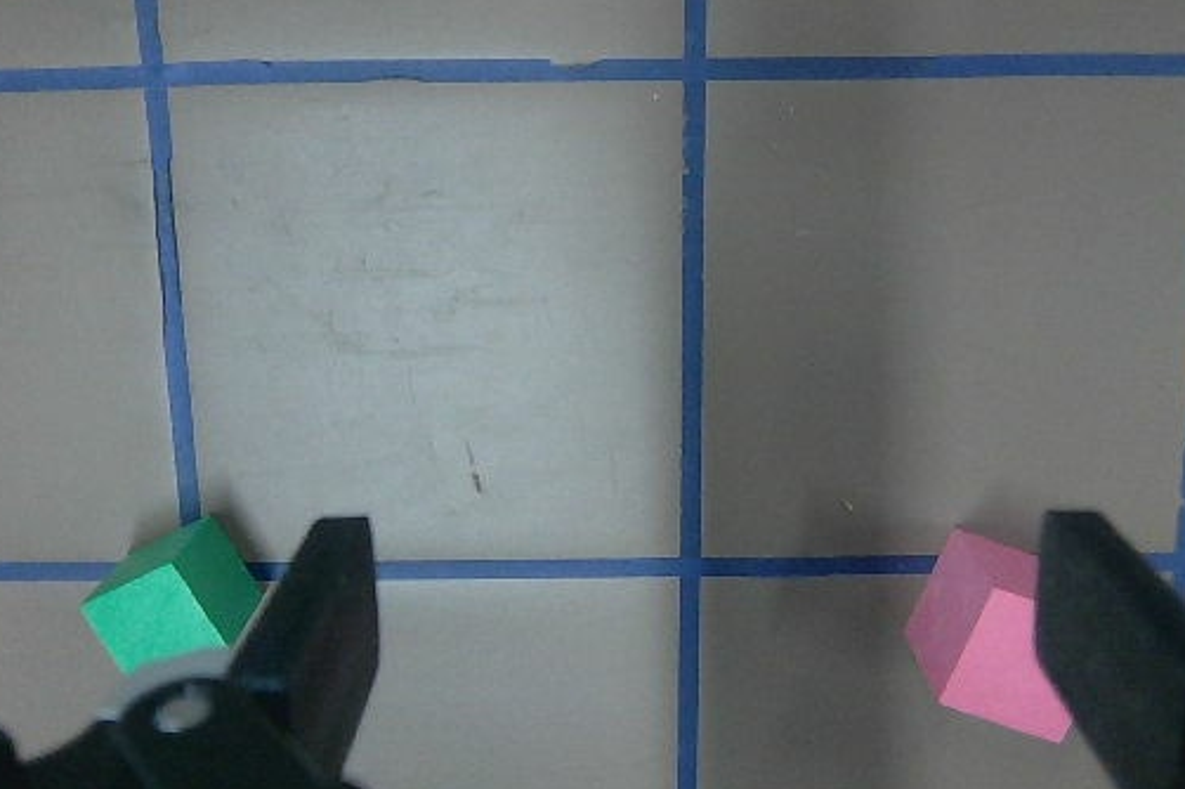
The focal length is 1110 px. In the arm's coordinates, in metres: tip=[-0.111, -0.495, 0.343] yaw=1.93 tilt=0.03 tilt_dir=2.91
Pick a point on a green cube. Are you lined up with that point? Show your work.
Green cube: pixel (185, 596)
Where the gripper would land: (655, 216)
Gap right in the image ≈ -0.207 m
Gap up in the image ≈ -0.156 m
Image right, in the arm's axes = (cos(yaw), sin(yaw)) = (cos(1.93), sin(1.93)) = (-0.352, 0.936)
Image up, in the arm's axes = (-sin(yaw), cos(yaw)) = (-0.936, -0.352)
Move = gap right × image right + gap up × image up = -0.207 × (-0.352, 0.936) + (-0.156) × (-0.936, -0.352) = (0.219, -0.139) m
Goal = tip + move = (-0.111, -0.495) + (0.219, -0.139) = (0.108, -0.634) m
Distance to move = √(0.219² + (-0.139)²) = 0.259 m
Lined up (within 0.02 m)? 0.259 ≥ 0.02, so no
